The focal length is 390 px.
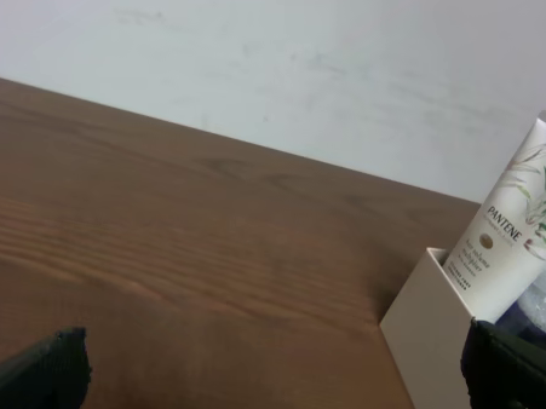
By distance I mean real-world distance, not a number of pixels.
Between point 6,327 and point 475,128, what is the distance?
2.051 ft

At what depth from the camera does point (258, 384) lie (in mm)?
272

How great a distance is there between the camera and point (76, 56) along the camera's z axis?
54.7cm

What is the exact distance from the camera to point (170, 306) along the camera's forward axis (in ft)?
1.01

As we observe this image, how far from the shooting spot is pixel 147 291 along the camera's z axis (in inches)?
12.37

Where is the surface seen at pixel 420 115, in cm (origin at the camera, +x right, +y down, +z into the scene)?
(22.1, -13.3, 58.9)

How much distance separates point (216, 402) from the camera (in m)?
0.25

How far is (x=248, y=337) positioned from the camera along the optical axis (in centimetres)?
30.4

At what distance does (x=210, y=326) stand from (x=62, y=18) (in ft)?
1.54

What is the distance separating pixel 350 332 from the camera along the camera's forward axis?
339 mm

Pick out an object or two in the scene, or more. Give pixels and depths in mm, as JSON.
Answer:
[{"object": "upright tube", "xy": [518, 217], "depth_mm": 242}]

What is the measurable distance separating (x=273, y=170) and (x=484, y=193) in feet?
1.22

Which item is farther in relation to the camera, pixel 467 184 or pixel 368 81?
pixel 467 184

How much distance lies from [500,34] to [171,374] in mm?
575

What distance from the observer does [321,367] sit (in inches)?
11.78

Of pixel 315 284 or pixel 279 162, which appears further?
pixel 279 162

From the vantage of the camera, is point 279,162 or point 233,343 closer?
point 233,343

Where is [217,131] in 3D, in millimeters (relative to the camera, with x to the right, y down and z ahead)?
(-86, -113, 605)
